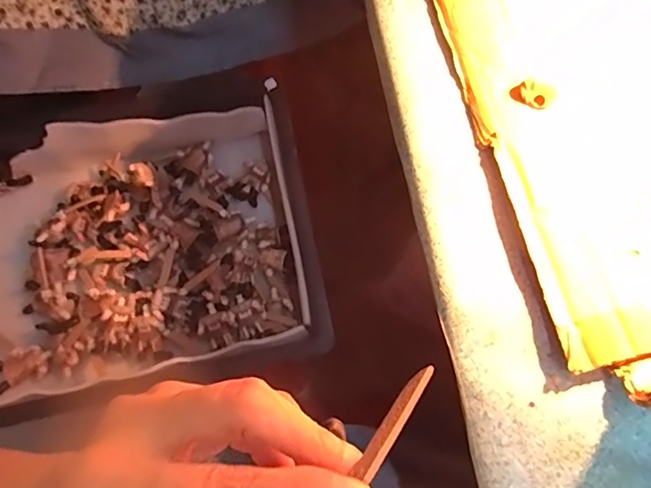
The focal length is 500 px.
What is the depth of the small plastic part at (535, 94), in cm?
30.4
